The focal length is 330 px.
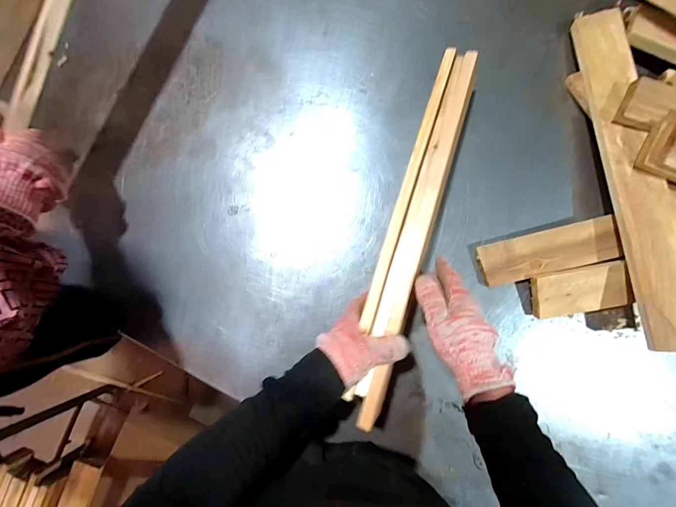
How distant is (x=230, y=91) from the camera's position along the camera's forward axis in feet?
1.745

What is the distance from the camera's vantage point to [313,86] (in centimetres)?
52.2

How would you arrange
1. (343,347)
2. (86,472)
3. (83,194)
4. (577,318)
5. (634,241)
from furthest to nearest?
1. (86,472)
2. (83,194)
3. (577,318)
4. (634,241)
5. (343,347)

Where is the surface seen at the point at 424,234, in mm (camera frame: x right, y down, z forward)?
(106, -23, 405)

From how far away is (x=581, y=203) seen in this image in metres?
0.488

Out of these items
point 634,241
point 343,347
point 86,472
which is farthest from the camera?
point 86,472

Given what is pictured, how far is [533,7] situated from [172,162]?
1.993 feet

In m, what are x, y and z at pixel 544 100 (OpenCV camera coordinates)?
(0.316, -0.234, 0.506)

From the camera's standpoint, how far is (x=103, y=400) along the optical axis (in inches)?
47.67

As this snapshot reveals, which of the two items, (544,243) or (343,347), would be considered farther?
(544,243)

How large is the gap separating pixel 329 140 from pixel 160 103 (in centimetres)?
28.3

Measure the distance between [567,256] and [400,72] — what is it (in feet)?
1.204

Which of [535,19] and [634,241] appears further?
[535,19]

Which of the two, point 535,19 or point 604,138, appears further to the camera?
point 535,19

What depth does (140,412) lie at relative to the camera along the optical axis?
1034 mm

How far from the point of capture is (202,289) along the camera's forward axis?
1.667 feet

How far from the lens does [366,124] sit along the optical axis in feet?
1.683

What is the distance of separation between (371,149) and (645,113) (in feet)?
1.167

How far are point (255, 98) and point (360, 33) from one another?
0.642 feet

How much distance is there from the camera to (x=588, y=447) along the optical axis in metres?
0.458

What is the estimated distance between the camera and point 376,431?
0.475 m

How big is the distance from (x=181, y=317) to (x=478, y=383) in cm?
41.5

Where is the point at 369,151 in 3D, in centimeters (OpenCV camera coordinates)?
(4.9, -15.6, 50.7)
